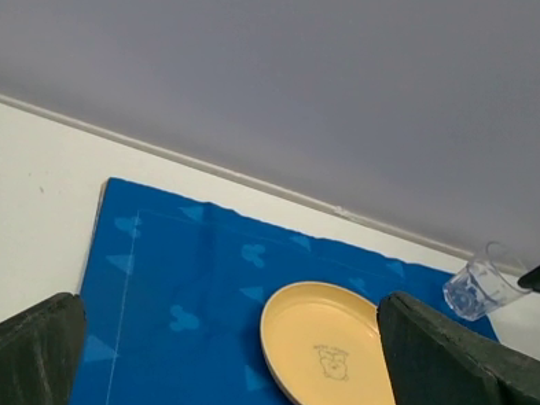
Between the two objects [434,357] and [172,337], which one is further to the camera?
[172,337]

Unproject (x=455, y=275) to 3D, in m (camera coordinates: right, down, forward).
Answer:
(0.260, 0.103, 0.757)

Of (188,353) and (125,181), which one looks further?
(125,181)

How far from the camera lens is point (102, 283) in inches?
20.73

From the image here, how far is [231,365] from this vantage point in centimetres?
51.8

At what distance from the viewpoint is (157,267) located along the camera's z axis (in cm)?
57.4

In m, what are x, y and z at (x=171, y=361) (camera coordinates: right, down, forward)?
(-0.093, 0.150, 0.492)

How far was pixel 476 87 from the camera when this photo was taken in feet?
2.406

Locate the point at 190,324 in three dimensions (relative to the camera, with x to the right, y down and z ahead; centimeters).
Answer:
(-8.1, 12.4, 53.4)

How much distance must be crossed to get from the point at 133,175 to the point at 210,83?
0.157 metres

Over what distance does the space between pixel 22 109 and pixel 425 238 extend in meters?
0.633

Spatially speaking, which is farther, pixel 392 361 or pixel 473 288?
pixel 473 288

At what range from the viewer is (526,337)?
798mm

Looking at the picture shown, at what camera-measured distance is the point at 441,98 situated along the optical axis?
2.437 feet

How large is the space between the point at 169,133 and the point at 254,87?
13.8 centimetres

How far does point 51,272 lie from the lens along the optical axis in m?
0.513

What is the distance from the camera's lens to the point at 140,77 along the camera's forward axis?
0.704 metres

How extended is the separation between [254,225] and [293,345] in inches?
7.28

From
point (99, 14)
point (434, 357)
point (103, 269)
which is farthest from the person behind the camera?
point (99, 14)

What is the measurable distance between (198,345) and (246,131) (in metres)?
0.342

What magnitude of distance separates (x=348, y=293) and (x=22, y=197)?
1.268ft

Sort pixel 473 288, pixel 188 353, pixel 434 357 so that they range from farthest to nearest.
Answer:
pixel 473 288 > pixel 188 353 > pixel 434 357

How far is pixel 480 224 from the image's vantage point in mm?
892
